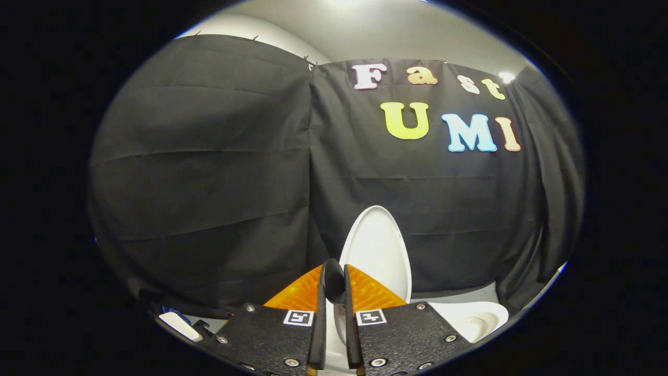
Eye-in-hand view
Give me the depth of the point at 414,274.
0.91 meters.
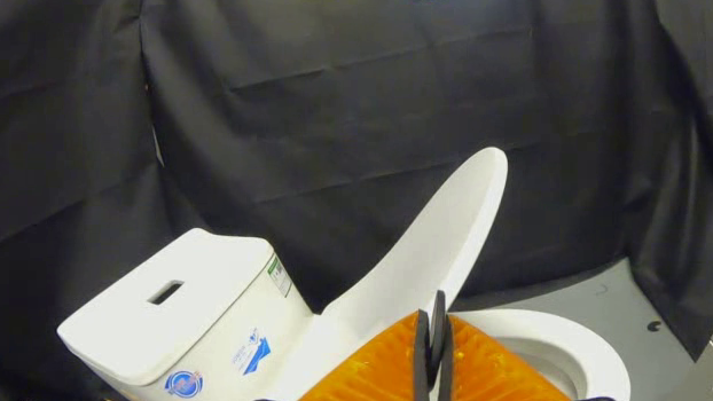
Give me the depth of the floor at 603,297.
0.87 meters.
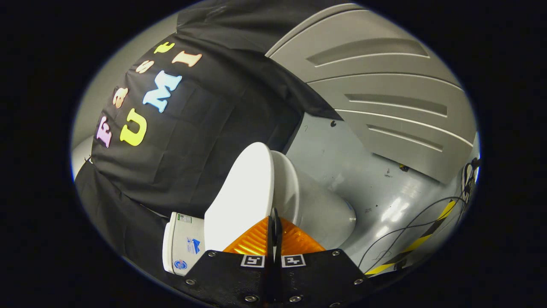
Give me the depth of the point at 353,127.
0.35 meters.
